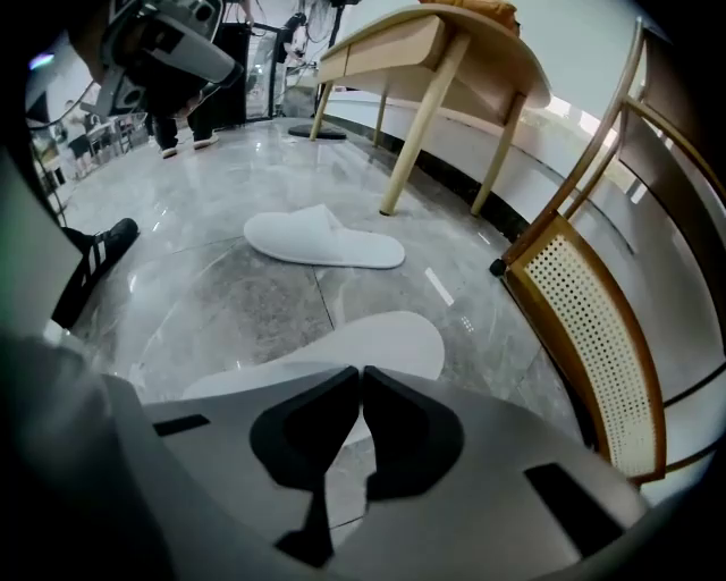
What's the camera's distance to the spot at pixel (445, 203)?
53.5 cm.
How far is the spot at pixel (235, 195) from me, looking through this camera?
32.5 cm.
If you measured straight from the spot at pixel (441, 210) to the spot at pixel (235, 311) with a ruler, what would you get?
57.4 cm.
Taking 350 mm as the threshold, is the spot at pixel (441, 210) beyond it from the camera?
Yes.
